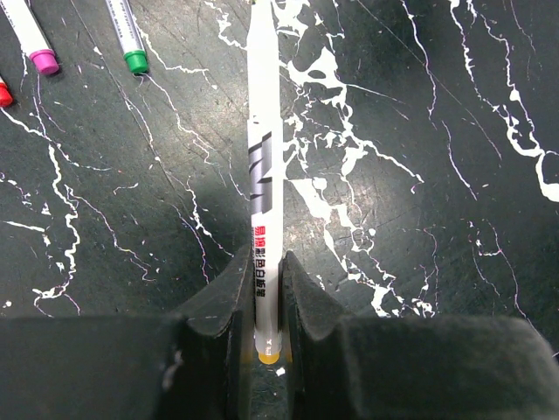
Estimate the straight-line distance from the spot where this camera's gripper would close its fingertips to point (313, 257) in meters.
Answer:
0.06

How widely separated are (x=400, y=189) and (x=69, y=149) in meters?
0.18

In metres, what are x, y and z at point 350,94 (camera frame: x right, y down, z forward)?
(0.043, -0.066, 0.191)

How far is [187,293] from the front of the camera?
7.39 inches

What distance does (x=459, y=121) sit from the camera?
0.20 metres

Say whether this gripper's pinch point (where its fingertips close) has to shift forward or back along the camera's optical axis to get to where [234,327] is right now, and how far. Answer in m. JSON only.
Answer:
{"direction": "back", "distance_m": 0.077}

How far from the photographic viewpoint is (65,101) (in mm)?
168

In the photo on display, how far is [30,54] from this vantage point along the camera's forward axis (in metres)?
0.15

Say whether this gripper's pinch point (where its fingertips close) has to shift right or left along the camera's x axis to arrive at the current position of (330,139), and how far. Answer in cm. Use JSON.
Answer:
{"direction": "right", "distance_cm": 3.4}

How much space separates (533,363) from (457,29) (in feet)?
0.73

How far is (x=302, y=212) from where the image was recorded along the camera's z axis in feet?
0.64

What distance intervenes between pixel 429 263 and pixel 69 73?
0.737ft

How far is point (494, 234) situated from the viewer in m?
0.22

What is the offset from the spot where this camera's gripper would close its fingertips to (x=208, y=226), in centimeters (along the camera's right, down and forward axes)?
(-3.3, -1.1, 3.6)

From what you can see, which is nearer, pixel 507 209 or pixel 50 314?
pixel 50 314

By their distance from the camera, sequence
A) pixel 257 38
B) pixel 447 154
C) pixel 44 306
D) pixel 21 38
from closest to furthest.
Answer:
1. pixel 257 38
2. pixel 21 38
3. pixel 44 306
4. pixel 447 154

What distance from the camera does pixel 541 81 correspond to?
0.21 meters

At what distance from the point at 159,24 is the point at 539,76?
22.5 centimetres

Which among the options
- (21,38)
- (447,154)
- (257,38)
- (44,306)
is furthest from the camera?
(447,154)

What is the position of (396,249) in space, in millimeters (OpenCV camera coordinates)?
(74, 23, 206)

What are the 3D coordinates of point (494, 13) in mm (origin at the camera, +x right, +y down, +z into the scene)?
(131, -117, 200)

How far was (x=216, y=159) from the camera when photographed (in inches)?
7.19

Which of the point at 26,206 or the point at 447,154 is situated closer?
the point at 26,206

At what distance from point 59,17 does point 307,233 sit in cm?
16.5

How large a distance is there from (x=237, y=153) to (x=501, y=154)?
0.537 feet

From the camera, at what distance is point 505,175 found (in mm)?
213
